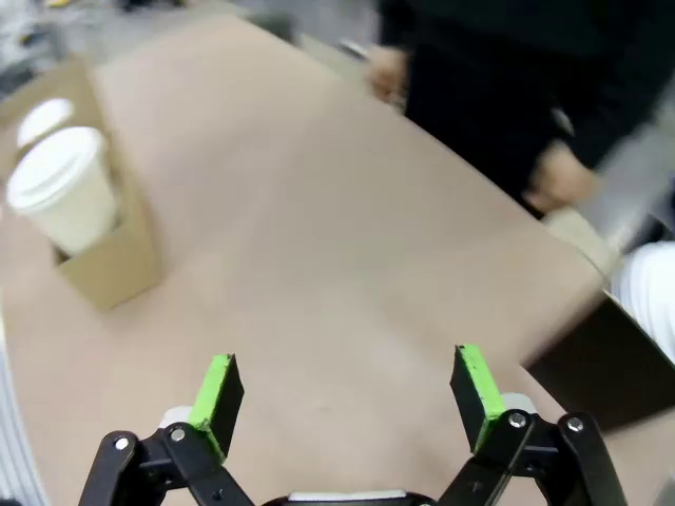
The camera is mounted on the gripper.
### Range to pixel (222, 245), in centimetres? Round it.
40

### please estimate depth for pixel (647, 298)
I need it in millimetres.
185

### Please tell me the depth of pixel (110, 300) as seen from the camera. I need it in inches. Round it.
14

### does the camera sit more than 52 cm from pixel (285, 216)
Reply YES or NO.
NO

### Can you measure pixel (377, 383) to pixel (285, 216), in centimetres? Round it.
20

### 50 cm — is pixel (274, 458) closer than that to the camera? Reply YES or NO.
YES

